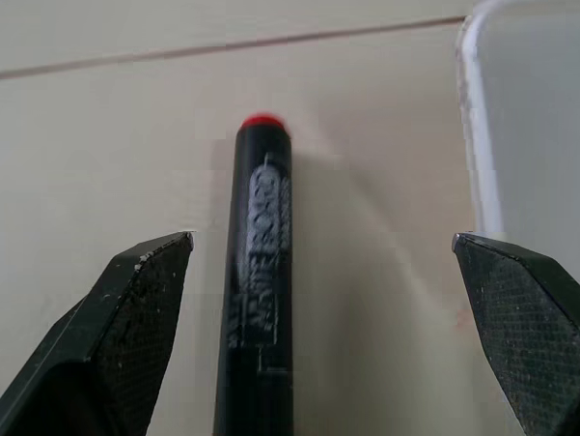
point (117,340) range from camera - 61 mm
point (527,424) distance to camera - 71 mm
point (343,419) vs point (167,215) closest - point (343,419)
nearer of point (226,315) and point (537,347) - point (537,347)
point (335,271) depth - 122 mm
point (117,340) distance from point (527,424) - 76 mm
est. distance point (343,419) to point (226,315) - 42 mm
